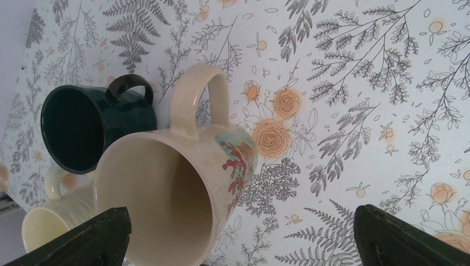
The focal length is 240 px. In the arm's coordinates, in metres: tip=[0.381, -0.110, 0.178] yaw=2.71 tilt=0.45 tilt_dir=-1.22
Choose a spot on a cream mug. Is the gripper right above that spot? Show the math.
Cream mug: pixel (175, 172)
Going straight down, the gripper lands at: (292, 145)
Error right in the image ≈ -0.096 m
Error up in the image ≈ -0.017 m
Image right, in the arm's axes = (cos(yaw), sin(yaw)) = (cos(2.71), sin(2.71)) = (-0.908, 0.418)
Image up, in the arm's axes = (-sin(yaw), cos(yaw)) = (-0.418, -0.908)
Move = error right * image right + error up * image up = -0.096 * (-0.908, 0.418) + (-0.017) * (-0.418, -0.908) = (0.094, -0.025) m
Target = tip + move = (0.381, -0.110) + (0.094, -0.025) = (0.475, -0.135) m
Length of the move = sqrt(0.094^2 + (-0.025)^2) = 0.097 m
Lined up (within 0.02 m)? 0.097 >= 0.02, so no
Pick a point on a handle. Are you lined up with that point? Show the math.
Handle: pixel (203, 75)
Going straight down, the gripper lands at: (292, 145)
Error right in the image ≈ -0.042 m
Error up in the image ≈ 0.063 m
Image right, in the arm's axes = (cos(yaw), sin(yaw)) = (cos(2.71), sin(2.71)) = (-0.908, 0.418)
Image up, in the arm's axes = (-sin(yaw), cos(yaw)) = (-0.418, -0.908)
Move = error right * image right + error up * image up = -0.042 * (-0.908, 0.418) + 0.063 * (-0.418, -0.908) = (0.012, -0.075) m
Target = tip + move = (0.381, -0.110) + (0.012, -0.075) = (0.393, -0.185) m
Length of the move = sqrt(0.012^2 + (-0.075)^2) = 0.076 m
Lined up (within 0.02 m)? 0.076 >= 0.02, so no
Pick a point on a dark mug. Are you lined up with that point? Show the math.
Dark mug: pixel (90, 114)
Going straight down, the gripper lands at: (292, 145)
Error right in the image ≈ -0.226 m
Error up in the image ≈ 0.035 m
Image right, in the arm's axes = (cos(yaw), sin(yaw)) = (cos(2.71), sin(2.71)) = (-0.908, 0.418)
Image up, in the arm's axes = (-sin(yaw), cos(yaw)) = (-0.418, -0.908)
Move = error right * image right + error up * image up = -0.226 * (-0.908, 0.418) + 0.035 * (-0.418, -0.908) = (0.191, -0.126) m
Target = tip + move = (0.381, -0.110) + (0.191, -0.126) = (0.572, -0.236) m
Length of the move = sqrt(0.191^2 + (-0.126)^2) = 0.229 m
Lined up (within 0.02 m)? 0.229 >= 0.02, so no
